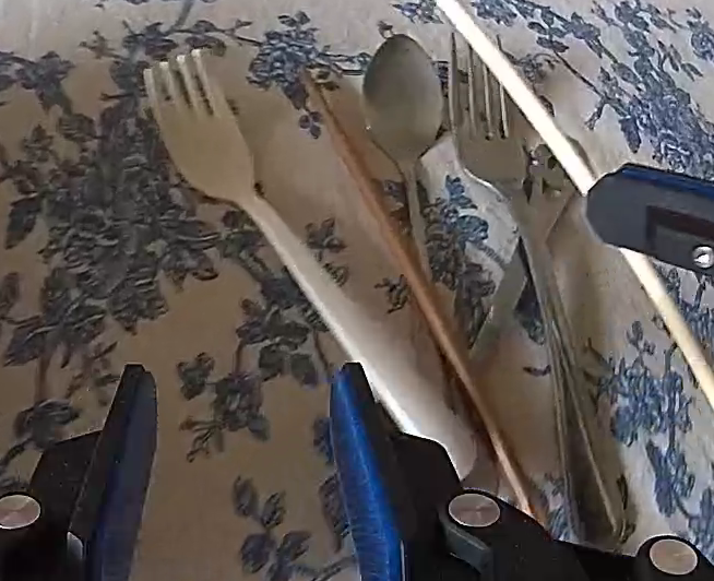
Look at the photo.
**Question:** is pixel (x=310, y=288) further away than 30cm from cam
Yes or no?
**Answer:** no

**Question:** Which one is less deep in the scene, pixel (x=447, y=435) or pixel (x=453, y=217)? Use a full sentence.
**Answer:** Comparing pixel (x=447, y=435) and pixel (x=453, y=217), the smaller distance from the camera belongs to pixel (x=447, y=435).

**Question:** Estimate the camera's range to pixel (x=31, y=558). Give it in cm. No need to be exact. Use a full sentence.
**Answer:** The depth of pixel (x=31, y=558) is 7cm.

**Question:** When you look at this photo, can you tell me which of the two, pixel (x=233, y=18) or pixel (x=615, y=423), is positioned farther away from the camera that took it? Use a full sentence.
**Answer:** Comparing how far pixel (x=233, y=18) and pixel (x=615, y=423) are from the camera, the farther is pixel (x=233, y=18).

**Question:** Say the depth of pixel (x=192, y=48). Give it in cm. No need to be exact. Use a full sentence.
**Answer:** Pixel (x=192, y=48) sits 22cm from the camera.

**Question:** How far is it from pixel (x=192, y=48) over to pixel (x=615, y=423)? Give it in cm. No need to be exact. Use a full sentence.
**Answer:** A string stretched from pixel (x=192, y=48) to pixel (x=615, y=423) would measure 19cm.

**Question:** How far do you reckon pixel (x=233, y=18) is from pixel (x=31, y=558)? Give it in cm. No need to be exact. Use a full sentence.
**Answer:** The real-world distance between pixel (x=233, y=18) and pixel (x=31, y=558) is approximately 22cm.

